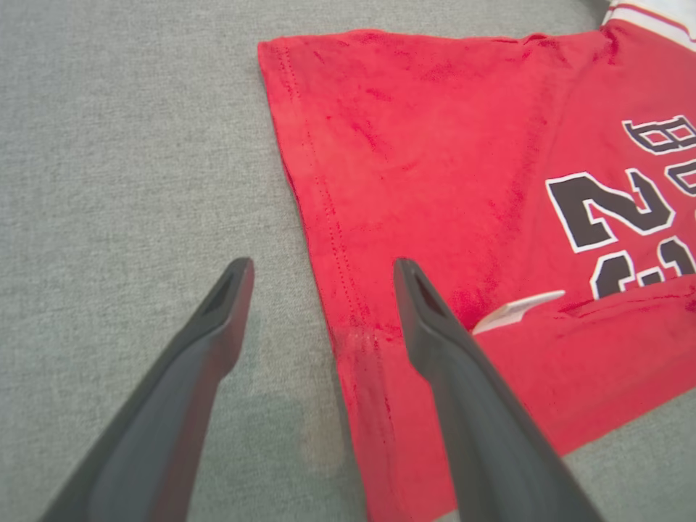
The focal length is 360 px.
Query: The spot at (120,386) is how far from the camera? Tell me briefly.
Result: The estimated depth of the spot at (120,386) from the camera is 13.3 cm.
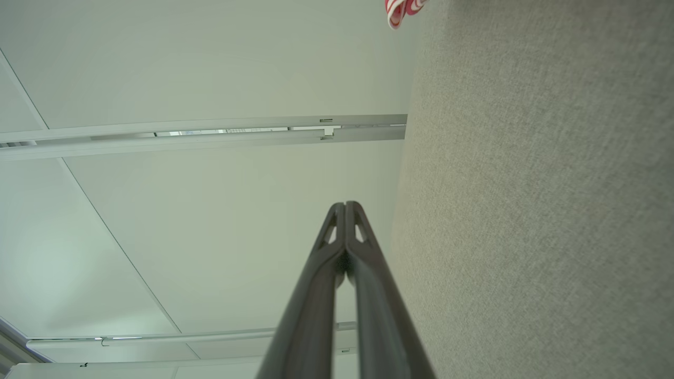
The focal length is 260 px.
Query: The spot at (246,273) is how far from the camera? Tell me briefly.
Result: The estimated depth of the spot at (246,273) from the camera is 90.4 cm.
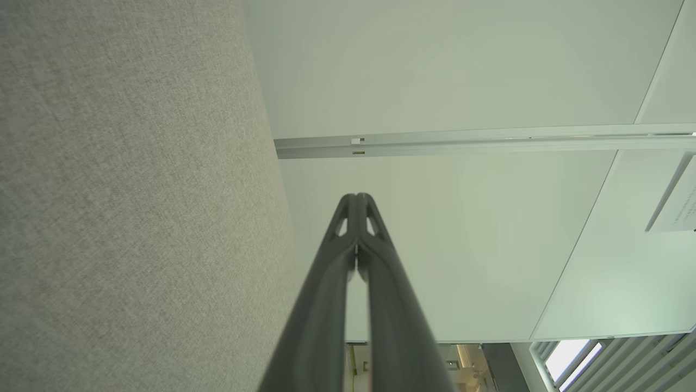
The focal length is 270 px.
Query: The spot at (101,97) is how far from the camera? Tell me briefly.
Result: The estimated depth of the spot at (101,97) from the camera is 13.5 cm.
